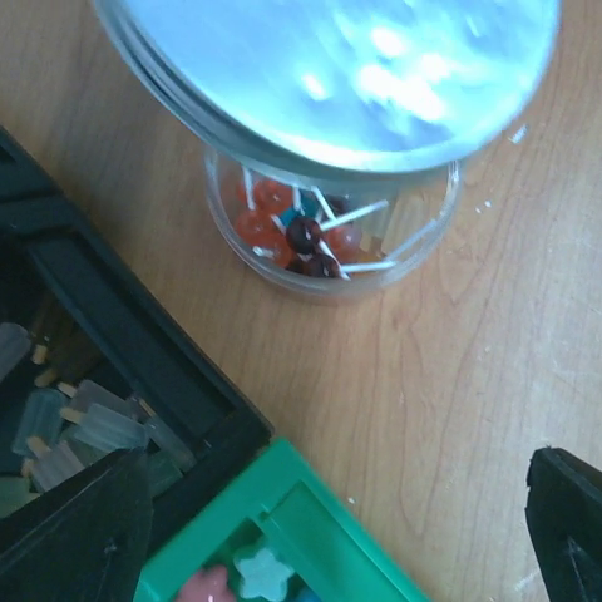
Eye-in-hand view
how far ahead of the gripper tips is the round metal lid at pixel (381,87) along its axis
About 1.7 cm.
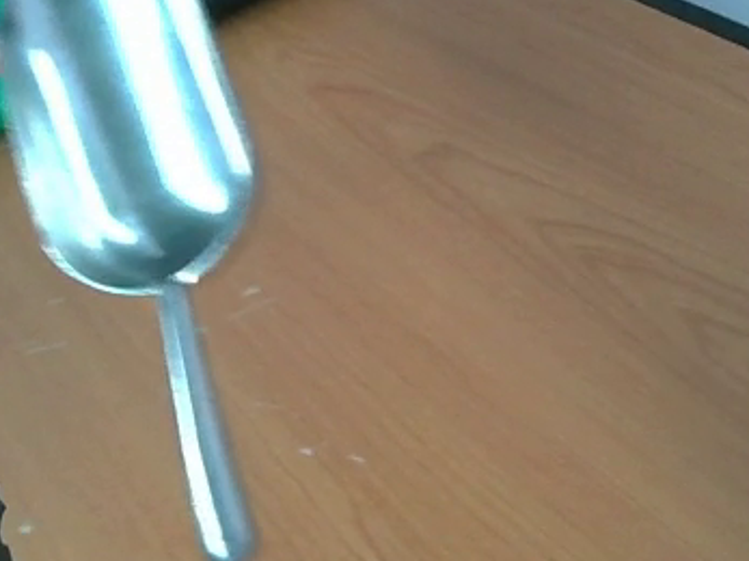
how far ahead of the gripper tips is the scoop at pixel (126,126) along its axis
About 14.3 cm.
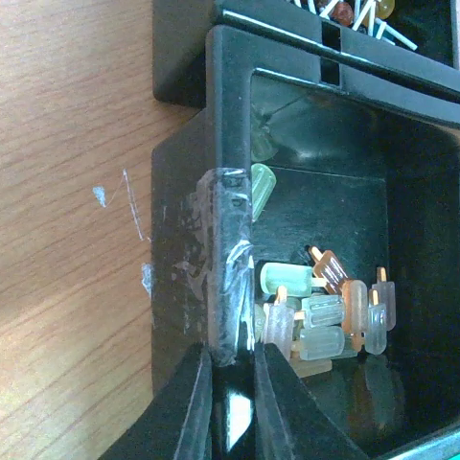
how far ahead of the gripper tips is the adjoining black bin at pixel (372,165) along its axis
About 11.3 cm.
